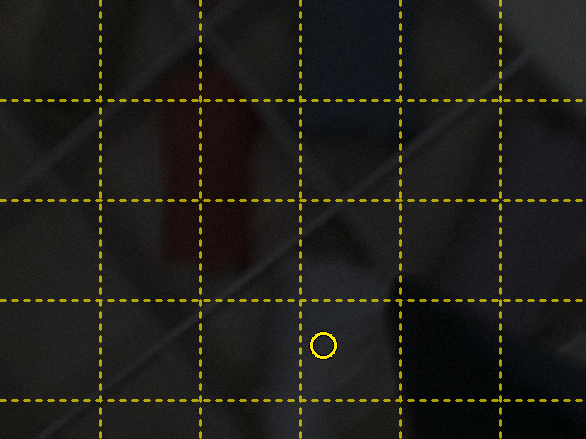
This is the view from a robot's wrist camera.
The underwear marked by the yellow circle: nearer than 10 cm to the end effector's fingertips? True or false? false
